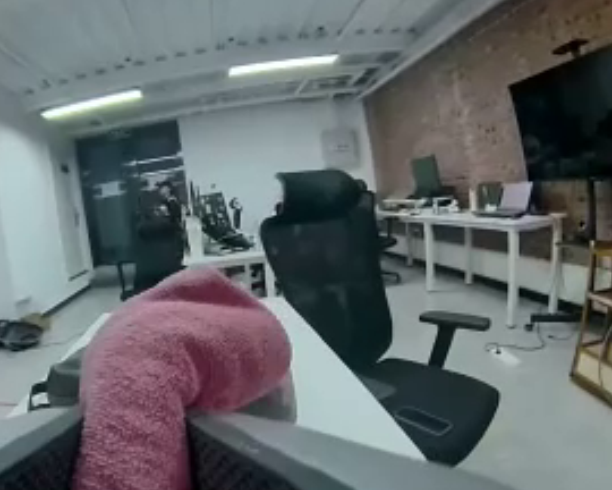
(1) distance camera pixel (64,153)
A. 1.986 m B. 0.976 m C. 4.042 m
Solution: C
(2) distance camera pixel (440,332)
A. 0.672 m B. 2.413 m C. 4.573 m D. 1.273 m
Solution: D
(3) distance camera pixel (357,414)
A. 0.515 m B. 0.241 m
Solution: A
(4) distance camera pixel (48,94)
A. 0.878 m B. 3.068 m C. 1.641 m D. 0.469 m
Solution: B
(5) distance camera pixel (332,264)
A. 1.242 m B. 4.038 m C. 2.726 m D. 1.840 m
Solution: A
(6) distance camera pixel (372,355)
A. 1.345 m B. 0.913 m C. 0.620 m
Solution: A
